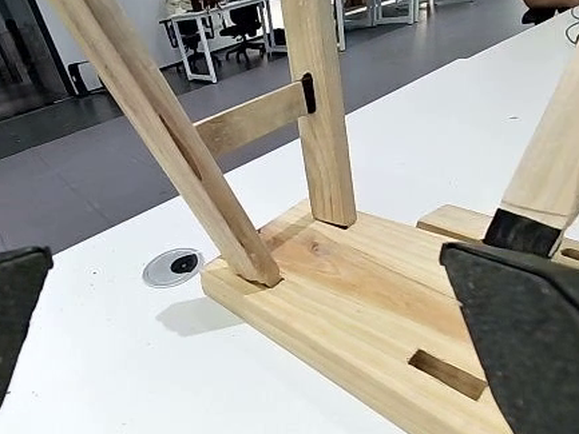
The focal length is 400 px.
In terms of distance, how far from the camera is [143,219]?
0.51 meters

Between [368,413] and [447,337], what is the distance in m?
0.07

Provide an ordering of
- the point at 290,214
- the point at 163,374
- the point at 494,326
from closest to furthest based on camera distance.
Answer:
the point at 494,326
the point at 163,374
the point at 290,214

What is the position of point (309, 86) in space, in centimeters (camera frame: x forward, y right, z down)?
(31.5, 1.5, -9.9)

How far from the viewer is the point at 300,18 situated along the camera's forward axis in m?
0.30

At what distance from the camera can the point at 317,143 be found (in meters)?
0.34

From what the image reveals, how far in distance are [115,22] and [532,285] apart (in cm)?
23.0

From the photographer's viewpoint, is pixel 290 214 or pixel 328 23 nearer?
pixel 328 23

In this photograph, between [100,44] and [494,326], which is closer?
[494,326]

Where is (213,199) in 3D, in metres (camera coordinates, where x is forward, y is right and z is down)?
(0.270, -0.051, -0.012)

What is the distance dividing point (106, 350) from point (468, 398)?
26.2 cm

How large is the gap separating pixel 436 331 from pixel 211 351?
155mm

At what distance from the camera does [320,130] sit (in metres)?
0.33

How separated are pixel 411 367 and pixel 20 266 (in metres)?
0.20

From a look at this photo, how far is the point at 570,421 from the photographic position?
0.06 meters

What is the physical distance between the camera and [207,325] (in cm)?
31.6

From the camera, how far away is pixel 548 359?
2.51 inches

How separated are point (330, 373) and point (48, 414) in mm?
198

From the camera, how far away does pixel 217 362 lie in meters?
0.28

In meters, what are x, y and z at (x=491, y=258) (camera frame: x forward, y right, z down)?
(0.080, 0.039, 0.008)

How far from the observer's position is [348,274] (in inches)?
12.28

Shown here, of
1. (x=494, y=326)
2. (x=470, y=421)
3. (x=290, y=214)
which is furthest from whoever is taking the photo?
(x=290, y=214)

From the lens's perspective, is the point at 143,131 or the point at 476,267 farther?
the point at 143,131
